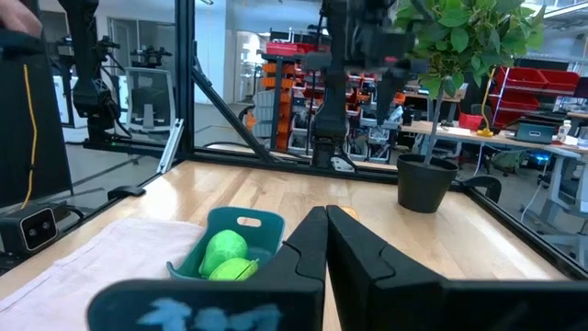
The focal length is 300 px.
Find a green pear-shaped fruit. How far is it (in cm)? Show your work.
Pixel: (227, 244)
Edges: (202, 260), (243, 238)
Size in the image = √((243 − 202)² + (260 − 238)²) = 47 px
Actual size ≈ 5.3 cm
Distance = focal length × actual size / size in the image = 300 × 5.3 / 47 = 33.8 cm
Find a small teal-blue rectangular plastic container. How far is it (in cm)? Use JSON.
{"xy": [262, 237], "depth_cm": 40.2}
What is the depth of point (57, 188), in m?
2.107
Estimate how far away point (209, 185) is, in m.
0.621
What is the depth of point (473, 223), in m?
0.566
